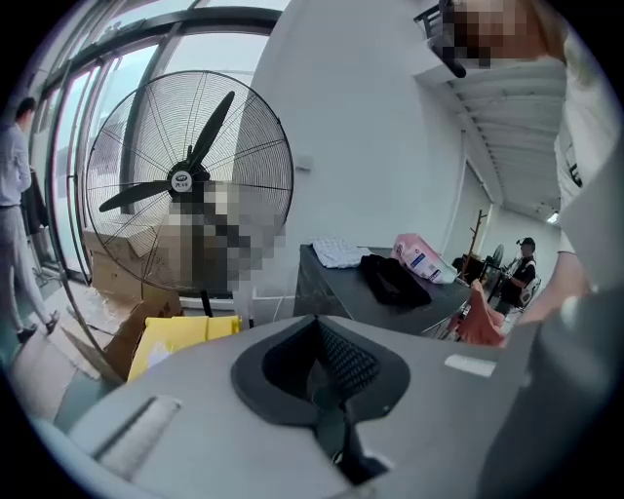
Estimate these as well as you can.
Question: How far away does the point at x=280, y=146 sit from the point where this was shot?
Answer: 18 in.

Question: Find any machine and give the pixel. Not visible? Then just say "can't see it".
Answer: x=331, y=287

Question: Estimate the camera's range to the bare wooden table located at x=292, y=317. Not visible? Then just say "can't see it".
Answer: can't see it

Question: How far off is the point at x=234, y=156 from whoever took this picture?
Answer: 16 in.

